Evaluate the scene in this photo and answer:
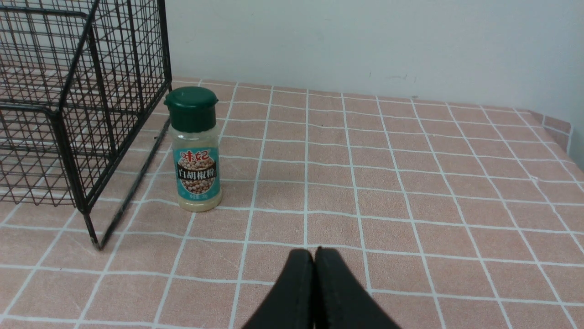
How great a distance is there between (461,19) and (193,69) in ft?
1.188

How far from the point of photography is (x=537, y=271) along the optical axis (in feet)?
1.110

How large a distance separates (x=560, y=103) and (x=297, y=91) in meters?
0.373

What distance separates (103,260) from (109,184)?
93 millimetres

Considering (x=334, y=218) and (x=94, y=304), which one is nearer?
(x=94, y=304)

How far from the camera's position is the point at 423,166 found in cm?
45.2

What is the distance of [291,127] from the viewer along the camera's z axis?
0.495m

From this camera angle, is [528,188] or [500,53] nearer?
[528,188]

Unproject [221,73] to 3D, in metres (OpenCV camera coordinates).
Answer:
(-0.112, -0.138, 0.583)

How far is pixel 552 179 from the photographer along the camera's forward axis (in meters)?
0.451

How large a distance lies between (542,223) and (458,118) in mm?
202

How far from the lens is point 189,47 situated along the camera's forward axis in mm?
561

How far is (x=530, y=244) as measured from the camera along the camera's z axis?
14.37 inches

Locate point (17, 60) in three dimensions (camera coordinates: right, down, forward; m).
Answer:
(-0.390, -0.154, 0.571)

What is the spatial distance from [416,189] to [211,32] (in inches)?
13.26

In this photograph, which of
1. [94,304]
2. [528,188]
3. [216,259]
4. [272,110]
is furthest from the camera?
[272,110]

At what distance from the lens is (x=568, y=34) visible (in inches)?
20.95

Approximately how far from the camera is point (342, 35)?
1.789 ft

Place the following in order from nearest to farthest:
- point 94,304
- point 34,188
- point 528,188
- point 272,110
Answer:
point 94,304 < point 34,188 < point 528,188 < point 272,110

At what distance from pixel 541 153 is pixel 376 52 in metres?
0.239

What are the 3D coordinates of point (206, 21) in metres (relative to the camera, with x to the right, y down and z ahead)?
(-0.122, -0.196, 0.541)

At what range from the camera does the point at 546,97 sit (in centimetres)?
58.6

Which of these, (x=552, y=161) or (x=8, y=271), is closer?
(x=8, y=271)
